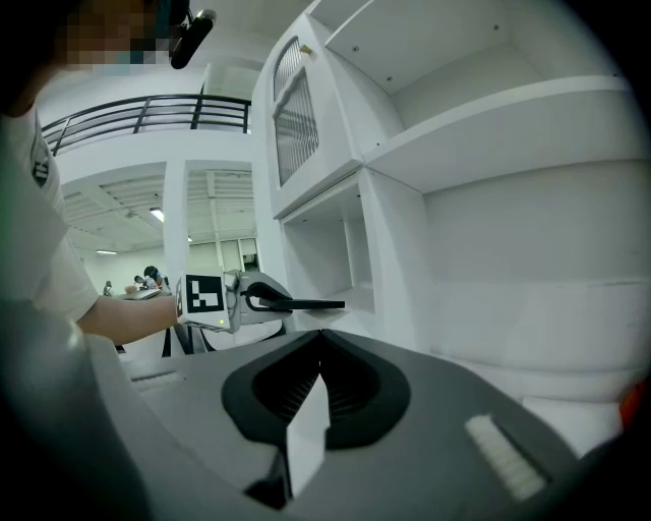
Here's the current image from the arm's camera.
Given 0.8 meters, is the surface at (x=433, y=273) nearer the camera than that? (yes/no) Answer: Yes.
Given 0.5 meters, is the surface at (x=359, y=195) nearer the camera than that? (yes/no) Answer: Yes.
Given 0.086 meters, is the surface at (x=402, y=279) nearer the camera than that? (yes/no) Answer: No.
